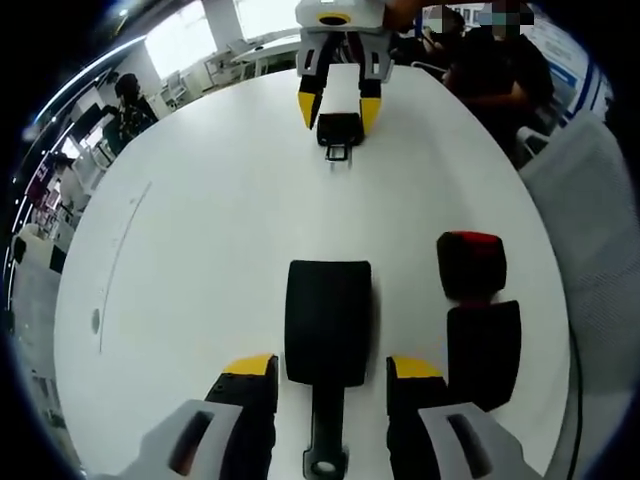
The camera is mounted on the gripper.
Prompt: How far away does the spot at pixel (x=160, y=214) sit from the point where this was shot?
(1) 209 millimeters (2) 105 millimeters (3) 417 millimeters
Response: 1

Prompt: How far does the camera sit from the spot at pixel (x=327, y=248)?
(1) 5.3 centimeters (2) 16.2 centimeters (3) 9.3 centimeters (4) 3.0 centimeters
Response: 2

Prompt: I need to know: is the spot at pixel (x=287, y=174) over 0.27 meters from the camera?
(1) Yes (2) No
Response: 2

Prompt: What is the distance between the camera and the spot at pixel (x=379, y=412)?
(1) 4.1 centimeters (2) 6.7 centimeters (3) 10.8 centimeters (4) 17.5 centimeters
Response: 3

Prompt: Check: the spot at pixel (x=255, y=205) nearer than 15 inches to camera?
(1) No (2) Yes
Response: 2

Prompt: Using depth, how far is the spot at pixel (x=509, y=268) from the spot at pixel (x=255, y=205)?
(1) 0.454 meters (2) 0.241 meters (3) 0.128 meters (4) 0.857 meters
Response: 2

